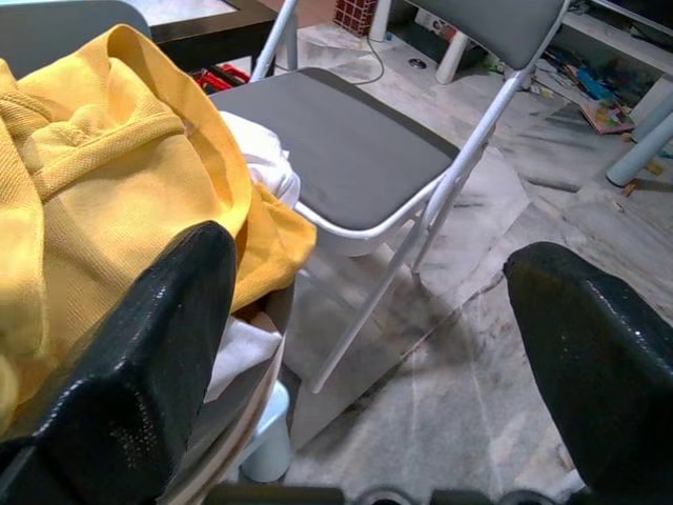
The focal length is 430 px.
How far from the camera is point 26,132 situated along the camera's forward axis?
0.574ft

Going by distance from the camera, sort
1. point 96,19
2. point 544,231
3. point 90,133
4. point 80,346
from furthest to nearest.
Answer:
point 544,231 > point 96,19 > point 90,133 > point 80,346

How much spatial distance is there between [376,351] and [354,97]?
0.526 meters

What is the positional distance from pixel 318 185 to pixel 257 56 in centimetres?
46.0

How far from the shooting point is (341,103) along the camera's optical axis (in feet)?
2.545

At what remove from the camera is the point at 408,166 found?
68.5cm

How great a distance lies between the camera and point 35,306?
0.470 feet

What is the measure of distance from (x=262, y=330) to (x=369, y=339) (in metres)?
0.727

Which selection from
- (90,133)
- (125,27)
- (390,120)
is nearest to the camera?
(90,133)

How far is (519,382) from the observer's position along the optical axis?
92.7 cm

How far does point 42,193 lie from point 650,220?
5.533 feet

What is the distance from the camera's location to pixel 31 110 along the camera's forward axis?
0.603 ft

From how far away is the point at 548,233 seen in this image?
49.22 inches

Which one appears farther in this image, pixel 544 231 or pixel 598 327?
pixel 544 231

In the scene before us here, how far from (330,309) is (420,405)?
10.80 inches

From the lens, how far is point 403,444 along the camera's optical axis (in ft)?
2.628

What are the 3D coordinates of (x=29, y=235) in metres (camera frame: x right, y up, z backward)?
(-0.113, 0.006, -0.152)

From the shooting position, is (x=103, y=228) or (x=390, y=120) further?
(x=390, y=120)

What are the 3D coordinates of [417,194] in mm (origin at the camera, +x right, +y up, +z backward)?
(119, 85, -640)

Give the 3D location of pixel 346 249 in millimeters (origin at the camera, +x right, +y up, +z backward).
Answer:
(9, 0, -557)

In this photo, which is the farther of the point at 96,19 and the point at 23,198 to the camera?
the point at 96,19

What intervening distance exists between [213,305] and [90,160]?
0.432ft

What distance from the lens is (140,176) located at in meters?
0.196
